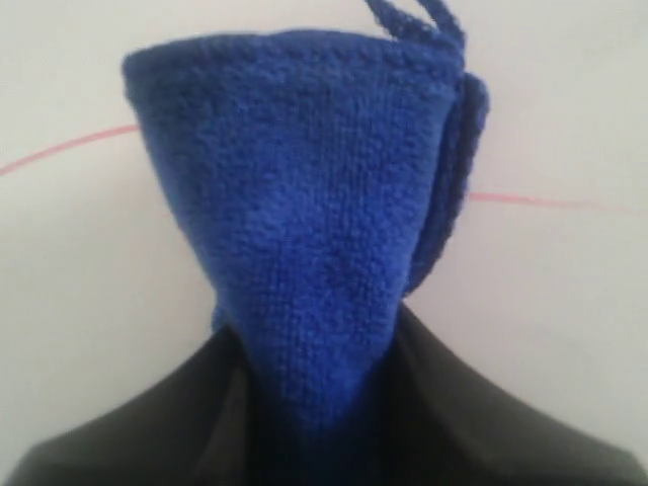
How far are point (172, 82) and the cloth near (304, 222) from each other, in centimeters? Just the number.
3.0
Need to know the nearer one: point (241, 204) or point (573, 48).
point (241, 204)
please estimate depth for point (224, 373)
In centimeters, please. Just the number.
8.5
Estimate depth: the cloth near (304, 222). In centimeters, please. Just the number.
8.3
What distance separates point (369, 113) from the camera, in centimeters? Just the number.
7.9
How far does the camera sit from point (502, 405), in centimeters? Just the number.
7.3
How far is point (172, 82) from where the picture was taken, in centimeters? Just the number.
7.8
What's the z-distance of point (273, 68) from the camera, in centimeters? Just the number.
7.7
